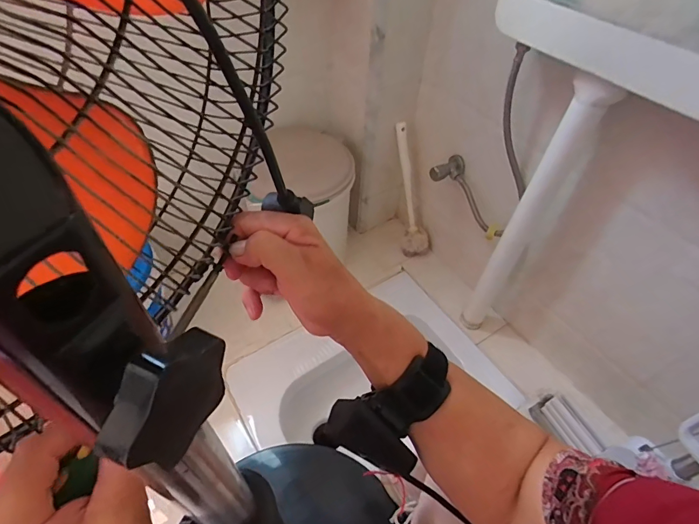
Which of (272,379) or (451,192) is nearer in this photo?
(272,379)

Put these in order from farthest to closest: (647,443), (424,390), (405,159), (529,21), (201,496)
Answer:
(405,159) → (647,443) → (529,21) → (424,390) → (201,496)

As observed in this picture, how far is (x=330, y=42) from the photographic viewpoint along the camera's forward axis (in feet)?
2.922

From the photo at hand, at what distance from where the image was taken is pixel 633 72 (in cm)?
50.9

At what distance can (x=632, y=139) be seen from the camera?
0.562 m

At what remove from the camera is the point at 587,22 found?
509mm

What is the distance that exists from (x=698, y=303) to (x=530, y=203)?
0.994ft

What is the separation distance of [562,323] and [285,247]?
0.813 m

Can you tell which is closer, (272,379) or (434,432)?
(434,432)

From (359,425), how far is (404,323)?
0.269 feet

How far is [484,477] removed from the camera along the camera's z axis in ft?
0.920

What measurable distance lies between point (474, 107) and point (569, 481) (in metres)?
0.706

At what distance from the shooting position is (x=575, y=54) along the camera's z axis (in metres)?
0.556

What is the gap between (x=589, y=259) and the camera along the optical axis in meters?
0.764

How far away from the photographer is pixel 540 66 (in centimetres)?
64.2

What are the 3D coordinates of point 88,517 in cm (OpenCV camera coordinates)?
(-12.6, 12.3, 19.3)

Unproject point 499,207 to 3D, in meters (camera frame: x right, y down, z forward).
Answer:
(0.320, -0.117, 0.851)

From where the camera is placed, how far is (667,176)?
562mm

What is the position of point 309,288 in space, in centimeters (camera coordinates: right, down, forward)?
(-2.6, 1.7, 25.7)

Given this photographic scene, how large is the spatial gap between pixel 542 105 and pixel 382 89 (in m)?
0.336

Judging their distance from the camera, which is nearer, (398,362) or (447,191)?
(398,362)

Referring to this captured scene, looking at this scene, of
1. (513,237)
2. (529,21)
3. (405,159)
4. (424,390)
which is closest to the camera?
(424,390)

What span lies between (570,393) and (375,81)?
80.8 centimetres
